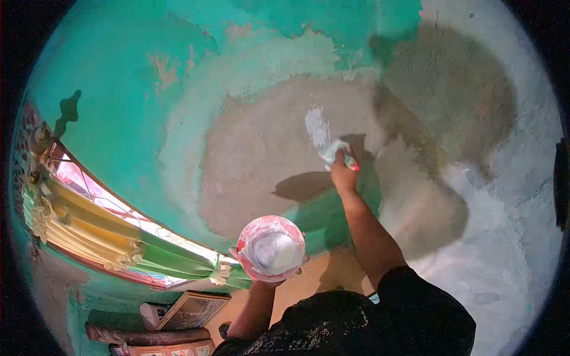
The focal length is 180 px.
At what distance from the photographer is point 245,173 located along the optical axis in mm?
488

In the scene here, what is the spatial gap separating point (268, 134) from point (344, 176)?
0.204 metres

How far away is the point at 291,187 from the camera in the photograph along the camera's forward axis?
646 millimetres

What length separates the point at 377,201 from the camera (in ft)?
2.506

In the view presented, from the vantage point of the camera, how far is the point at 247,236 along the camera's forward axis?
0.405m

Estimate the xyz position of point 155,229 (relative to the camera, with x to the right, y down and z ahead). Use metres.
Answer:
(-0.521, 0.174, 0.554)

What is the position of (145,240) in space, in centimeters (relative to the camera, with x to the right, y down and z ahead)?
(-49.6, 19.2, 46.3)

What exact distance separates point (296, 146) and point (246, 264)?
1.080ft

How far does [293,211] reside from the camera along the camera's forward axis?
777 millimetres

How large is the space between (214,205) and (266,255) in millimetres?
244

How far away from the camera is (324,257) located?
5.495ft

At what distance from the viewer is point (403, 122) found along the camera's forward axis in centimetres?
40.6

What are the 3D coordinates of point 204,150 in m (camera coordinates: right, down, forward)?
(-0.189, -0.077, 0.373)

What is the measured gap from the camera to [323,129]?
486mm

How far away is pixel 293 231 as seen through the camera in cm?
39.2
